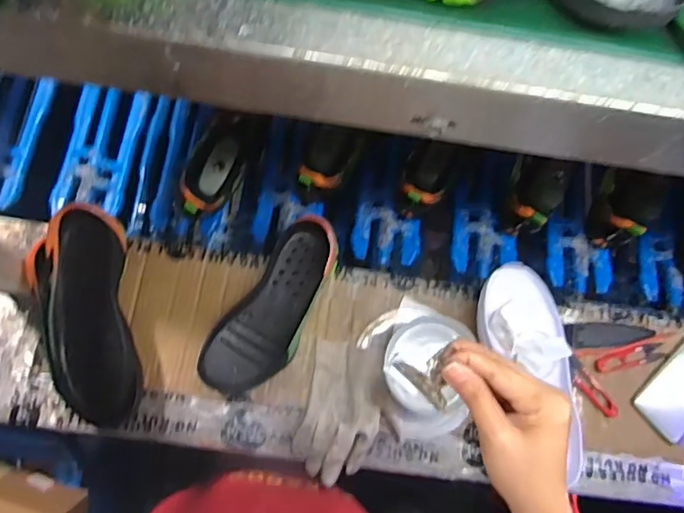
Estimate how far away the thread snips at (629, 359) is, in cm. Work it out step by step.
Edge pixels: (594, 368), (664, 353)
Real size ≈ 9.2 cm
Size in pixels = √((664 - 594)² + (368 - 353)²) = 72 px
Focal length ≈ 530 px
Distance from the camera = focal length · real size / size in pixels = 530 · 9.2 / 72 = 67.7 cm
